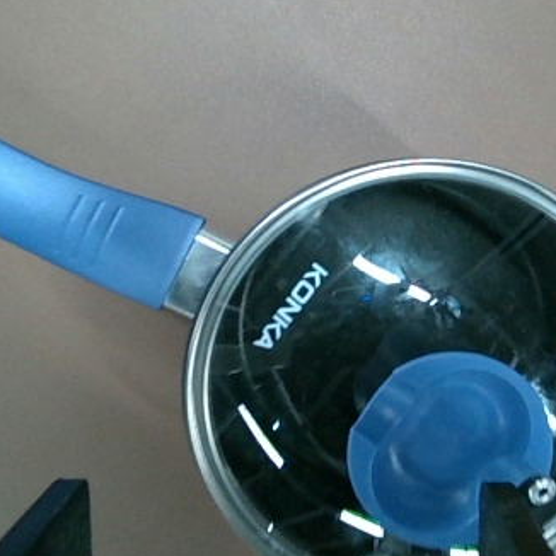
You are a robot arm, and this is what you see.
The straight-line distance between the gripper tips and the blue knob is 2.4 inches.
